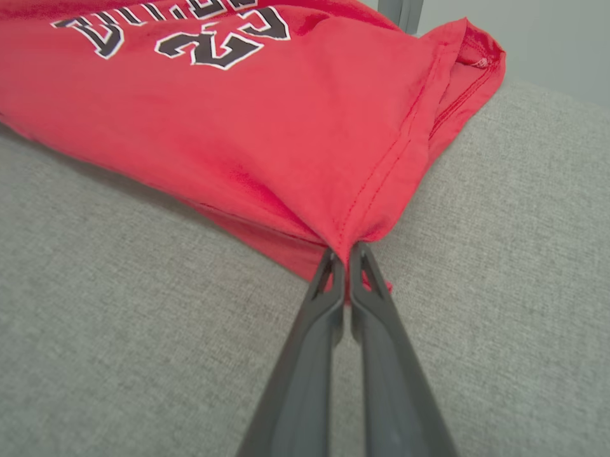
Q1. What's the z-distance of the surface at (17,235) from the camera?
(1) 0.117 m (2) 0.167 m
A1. (2)

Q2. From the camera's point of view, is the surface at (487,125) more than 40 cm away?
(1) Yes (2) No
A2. (2)

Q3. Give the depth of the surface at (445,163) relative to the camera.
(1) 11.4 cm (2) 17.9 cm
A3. (2)

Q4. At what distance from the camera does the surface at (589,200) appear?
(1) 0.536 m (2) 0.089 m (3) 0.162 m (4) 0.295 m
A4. (3)

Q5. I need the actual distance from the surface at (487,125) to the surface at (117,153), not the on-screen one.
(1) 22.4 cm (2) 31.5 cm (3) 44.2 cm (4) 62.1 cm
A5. (1)

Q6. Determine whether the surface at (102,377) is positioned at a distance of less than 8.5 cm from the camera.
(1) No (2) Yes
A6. (1)

